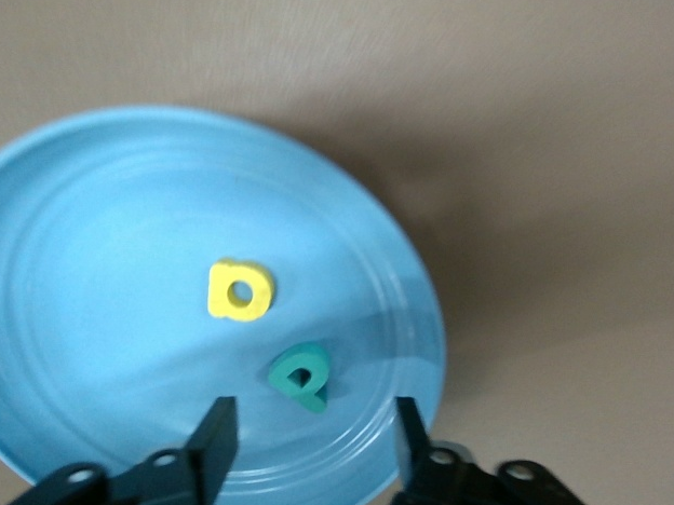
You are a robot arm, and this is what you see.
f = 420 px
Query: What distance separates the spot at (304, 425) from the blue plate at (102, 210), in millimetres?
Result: 124 mm
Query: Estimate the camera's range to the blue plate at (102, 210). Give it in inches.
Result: 6.2 in
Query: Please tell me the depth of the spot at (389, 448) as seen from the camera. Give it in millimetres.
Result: 182 mm
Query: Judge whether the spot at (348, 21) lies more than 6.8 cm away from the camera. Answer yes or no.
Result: Yes
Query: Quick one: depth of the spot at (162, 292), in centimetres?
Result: 17.1 cm
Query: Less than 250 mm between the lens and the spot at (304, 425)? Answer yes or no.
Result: Yes
